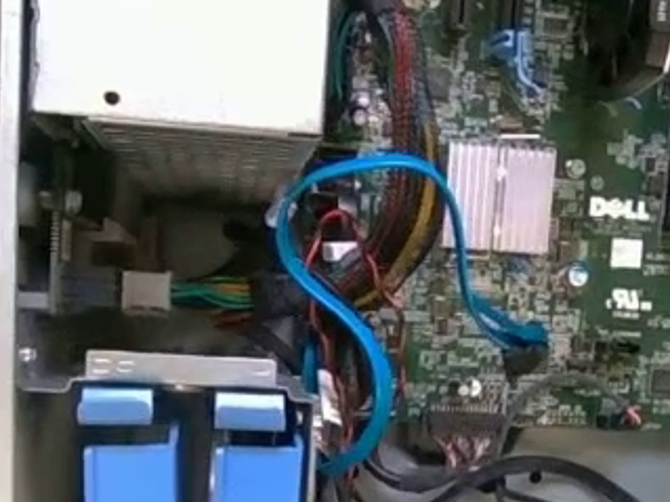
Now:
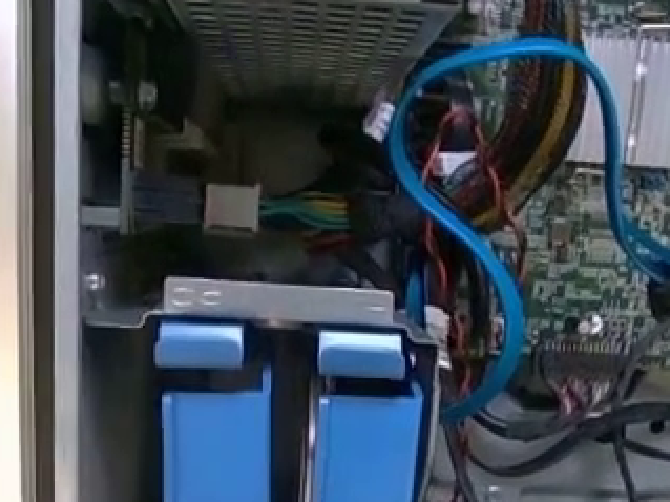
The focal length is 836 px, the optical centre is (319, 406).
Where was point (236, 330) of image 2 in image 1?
[146, 393]
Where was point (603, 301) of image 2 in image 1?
[481, 367]
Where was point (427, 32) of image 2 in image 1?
[301, 154]
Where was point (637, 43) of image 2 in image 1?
[497, 149]
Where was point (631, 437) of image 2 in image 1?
[511, 487]
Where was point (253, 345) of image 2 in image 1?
[161, 405]
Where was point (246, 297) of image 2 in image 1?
[155, 365]
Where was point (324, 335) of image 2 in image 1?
[220, 396]
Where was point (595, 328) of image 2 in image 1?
[474, 391]
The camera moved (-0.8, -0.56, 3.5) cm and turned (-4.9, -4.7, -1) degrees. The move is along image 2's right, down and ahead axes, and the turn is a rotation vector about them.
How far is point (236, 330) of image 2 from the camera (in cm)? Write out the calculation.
Match in image 1: (146, 393)
Lens distortion: small
Corrected for the turn = (146, 393) rotated by (4.9, 4.7, 1) degrees = (217, 319)
Shift in x = 217 − 236 = -19 px
Pixels from centre = 217 − 319 = -102 px
Depth = (focal length × move right − pixels from centre × move ahead) / shift = (836 × (-0.8) − (-102) × 3.5) / (-19) = (-668.8 − (-357)) / (-19) = -311.8 / (-19) = 16.4 cm
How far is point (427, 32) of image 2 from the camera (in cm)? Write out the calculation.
Match in image 1: (301, 154)
Lens distortion: small
Corrected for the turn = (301, 154) rotated by (4.9, 4.7, 1) degrees = (375, 73)
Shift in x = 375 − 427 = -52 px
Pixels from centre = 375 − 319 = 56 px
Depth = (focal length × move right − pixels from centre × move ahead) / shift = (836 × (-0.8) − 56 × 3.5) / (-52) = (-668.8 − 196) / (-52) = -864.8 / (-52) = 16.6 cm
